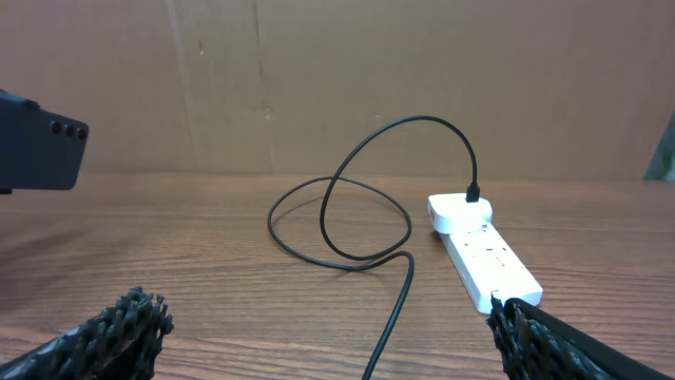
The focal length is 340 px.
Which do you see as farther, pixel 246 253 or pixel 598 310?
pixel 246 253

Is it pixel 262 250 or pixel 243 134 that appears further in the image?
pixel 243 134

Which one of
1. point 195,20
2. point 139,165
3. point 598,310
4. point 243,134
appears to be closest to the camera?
point 598,310

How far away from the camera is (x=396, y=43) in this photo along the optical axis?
1.736 feet

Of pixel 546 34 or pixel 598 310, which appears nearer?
pixel 598 310

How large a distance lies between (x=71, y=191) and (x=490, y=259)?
67.6 cm

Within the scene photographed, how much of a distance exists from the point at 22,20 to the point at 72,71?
0.10m

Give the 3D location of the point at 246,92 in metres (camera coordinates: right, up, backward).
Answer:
(-0.151, 0.164, -0.586)

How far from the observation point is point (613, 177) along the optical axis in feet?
1.93

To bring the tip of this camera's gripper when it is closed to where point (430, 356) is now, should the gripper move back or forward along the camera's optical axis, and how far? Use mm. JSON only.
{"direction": "forward", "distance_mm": 193}

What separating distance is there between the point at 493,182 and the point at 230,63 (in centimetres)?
49.0

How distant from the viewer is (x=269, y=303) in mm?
348

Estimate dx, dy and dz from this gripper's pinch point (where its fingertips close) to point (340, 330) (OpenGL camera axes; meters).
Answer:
(0.005, -0.096, -0.219)

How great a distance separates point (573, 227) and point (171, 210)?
0.58m

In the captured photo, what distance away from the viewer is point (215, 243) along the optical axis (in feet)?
1.46

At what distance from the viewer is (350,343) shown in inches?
11.88

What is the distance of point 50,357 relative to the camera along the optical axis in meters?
0.06

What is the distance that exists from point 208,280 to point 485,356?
28.6cm

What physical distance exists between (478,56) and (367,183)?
0.868ft

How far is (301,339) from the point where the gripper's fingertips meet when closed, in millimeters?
236

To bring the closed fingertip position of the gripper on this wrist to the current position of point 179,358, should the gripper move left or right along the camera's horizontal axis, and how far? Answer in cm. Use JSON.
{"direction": "left", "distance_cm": 13.3}

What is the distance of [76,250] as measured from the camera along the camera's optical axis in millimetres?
436

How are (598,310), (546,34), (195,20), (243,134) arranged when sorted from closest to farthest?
1. (598,310)
2. (546,34)
3. (195,20)
4. (243,134)

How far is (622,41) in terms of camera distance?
1.632 feet

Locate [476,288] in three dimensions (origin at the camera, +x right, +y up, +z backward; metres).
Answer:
(0.138, -0.098, -0.332)

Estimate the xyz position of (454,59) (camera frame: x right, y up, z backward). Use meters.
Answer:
(0.186, 0.200, -0.531)

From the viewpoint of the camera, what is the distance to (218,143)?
24.88 inches
